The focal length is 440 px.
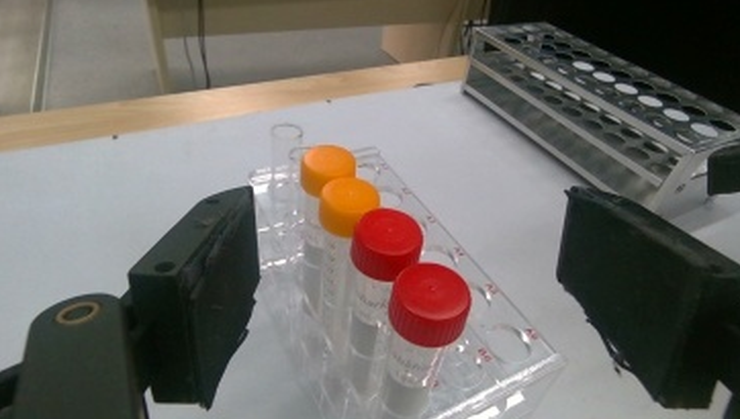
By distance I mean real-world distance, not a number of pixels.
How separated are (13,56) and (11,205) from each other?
221.0 centimetres

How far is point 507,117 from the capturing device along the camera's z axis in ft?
1.458

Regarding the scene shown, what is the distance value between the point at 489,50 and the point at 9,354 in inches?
18.05

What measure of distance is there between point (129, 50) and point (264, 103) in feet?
6.691

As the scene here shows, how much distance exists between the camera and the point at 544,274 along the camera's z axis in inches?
11.79

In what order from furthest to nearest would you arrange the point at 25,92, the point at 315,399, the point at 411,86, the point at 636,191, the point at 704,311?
the point at 25,92 → the point at 411,86 → the point at 636,191 → the point at 315,399 → the point at 704,311

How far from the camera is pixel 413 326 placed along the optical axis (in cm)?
11.1

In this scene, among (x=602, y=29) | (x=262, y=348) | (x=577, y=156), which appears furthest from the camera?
(x=602, y=29)

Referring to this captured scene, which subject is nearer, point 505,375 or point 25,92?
point 505,375

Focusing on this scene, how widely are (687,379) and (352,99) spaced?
0.419 metres

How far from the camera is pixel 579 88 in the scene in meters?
0.366

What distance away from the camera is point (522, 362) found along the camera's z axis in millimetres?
167

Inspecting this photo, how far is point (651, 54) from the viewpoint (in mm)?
1102

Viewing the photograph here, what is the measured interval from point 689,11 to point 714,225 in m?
0.903

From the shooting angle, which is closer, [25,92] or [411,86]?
[411,86]

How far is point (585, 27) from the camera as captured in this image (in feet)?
4.133

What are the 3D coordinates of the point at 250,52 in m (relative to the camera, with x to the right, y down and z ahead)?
(-0.600, -0.789, 2.199)

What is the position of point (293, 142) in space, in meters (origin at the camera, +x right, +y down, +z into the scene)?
(-0.035, -0.031, 0.201)

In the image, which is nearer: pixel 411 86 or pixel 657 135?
pixel 657 135

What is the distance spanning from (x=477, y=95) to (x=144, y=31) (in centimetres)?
237.7

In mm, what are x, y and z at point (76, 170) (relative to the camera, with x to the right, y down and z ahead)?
(-219, -29, 325)

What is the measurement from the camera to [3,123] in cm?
39.5

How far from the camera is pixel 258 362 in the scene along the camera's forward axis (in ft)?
0.746
